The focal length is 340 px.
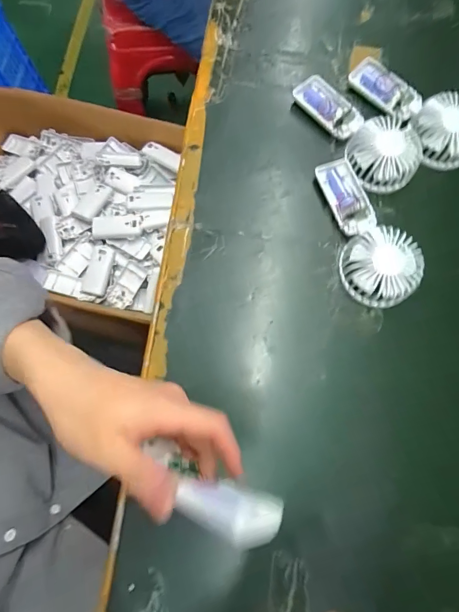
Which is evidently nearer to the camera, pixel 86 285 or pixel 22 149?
pixel 86 285

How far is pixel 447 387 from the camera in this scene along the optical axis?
379 millimetres

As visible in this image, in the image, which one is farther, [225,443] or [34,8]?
[34,8]

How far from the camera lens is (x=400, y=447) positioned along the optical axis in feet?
1.213

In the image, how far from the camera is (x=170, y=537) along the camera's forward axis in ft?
1.323

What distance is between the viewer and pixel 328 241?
41.3 cm

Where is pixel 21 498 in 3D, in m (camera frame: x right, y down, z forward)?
(-0.234, 0.217, 0.389)

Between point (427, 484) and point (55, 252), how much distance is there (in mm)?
690

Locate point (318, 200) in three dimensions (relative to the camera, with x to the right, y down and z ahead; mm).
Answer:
(112, -133, 433)

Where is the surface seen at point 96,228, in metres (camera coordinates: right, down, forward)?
(-0.256, -0.149, 0.667)

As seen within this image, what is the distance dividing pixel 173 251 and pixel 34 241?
12.84 inches

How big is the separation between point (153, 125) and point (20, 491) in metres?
0.679

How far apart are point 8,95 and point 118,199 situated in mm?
312

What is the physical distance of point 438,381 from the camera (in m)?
0.383

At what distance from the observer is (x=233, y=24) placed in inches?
19.56

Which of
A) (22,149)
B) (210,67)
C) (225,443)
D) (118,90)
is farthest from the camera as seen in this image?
(118,90)

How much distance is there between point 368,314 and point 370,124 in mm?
234

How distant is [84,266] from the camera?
0.665 metres

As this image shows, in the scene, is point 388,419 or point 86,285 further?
point 86,285

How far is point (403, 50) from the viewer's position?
0.510 meters

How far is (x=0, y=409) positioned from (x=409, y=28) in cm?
76.1

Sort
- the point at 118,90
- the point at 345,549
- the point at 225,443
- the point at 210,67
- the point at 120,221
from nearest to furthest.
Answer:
the point at 225,443, the point at 345,549, the point at 210,67, the point at 120,221, the point at 118,90

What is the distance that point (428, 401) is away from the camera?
0.380m
